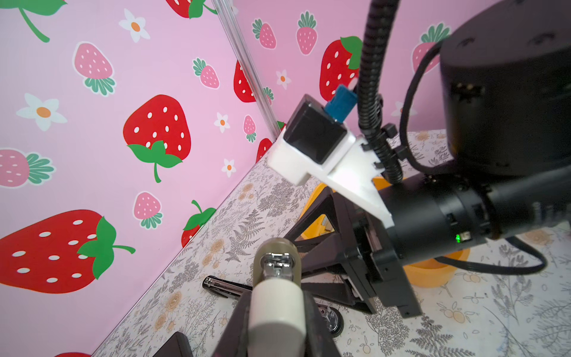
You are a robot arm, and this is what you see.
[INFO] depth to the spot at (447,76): 0.094 m
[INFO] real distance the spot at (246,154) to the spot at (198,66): 0.313 m
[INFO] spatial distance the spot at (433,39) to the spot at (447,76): 0.515 m
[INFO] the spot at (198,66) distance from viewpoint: 0.623 m
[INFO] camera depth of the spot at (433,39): 0.447 m
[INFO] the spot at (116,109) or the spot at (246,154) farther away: the spot at (246,154)
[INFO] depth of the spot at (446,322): 0.255 m
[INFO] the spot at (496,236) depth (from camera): 0.121 m
